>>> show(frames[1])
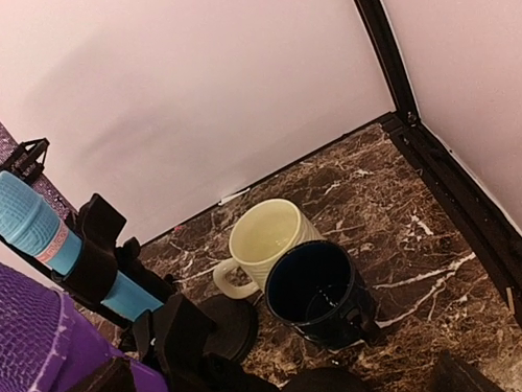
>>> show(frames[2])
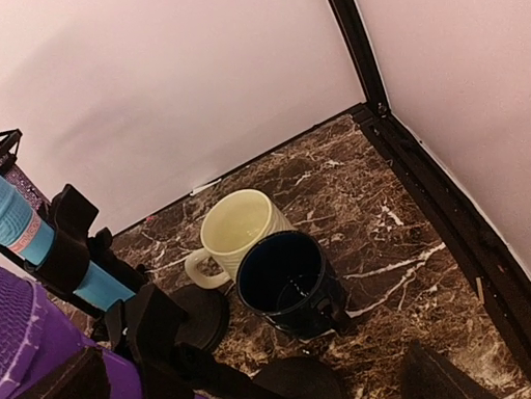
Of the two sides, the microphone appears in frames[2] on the left.
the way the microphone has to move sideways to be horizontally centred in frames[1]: right.
